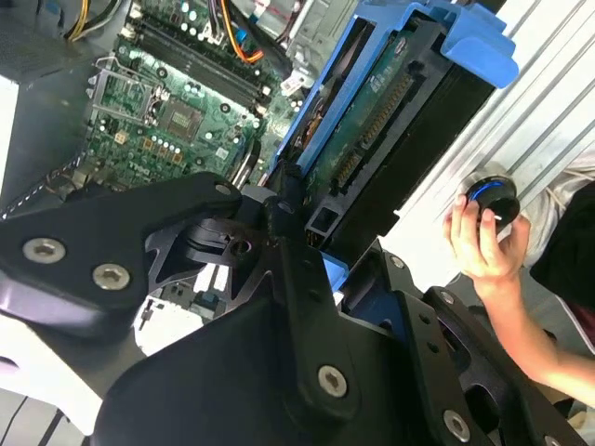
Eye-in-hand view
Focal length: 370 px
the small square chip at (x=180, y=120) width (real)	4.1 cm.
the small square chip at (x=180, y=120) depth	41.8 cm.
